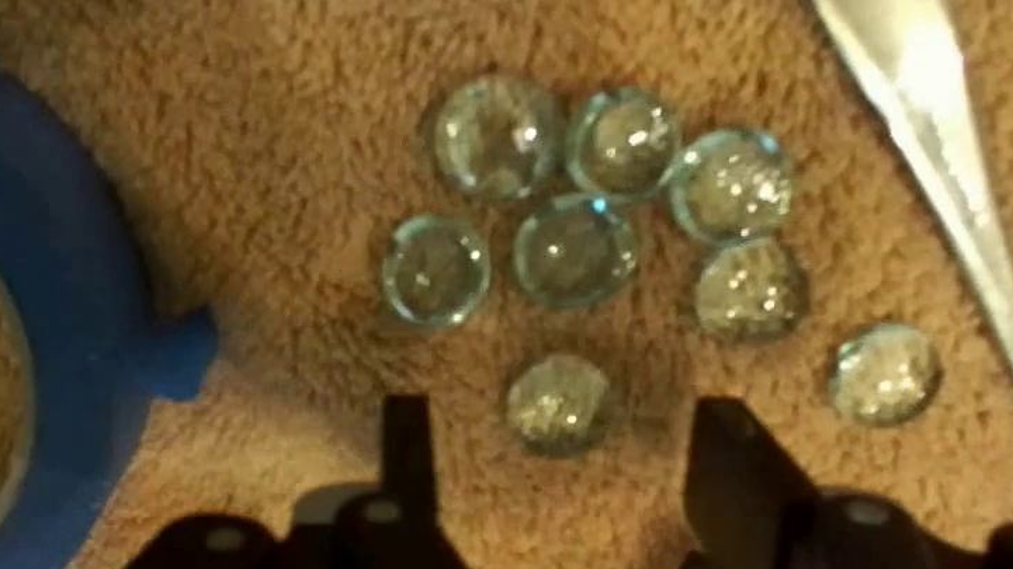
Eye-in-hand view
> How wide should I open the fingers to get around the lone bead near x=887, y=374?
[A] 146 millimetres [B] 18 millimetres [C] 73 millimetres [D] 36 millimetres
[B]
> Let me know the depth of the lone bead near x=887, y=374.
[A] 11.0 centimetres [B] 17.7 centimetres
[B]
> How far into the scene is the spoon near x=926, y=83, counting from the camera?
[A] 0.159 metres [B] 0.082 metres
[A]
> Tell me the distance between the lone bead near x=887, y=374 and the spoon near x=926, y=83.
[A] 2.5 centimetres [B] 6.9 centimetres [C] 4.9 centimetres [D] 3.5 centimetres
[C]
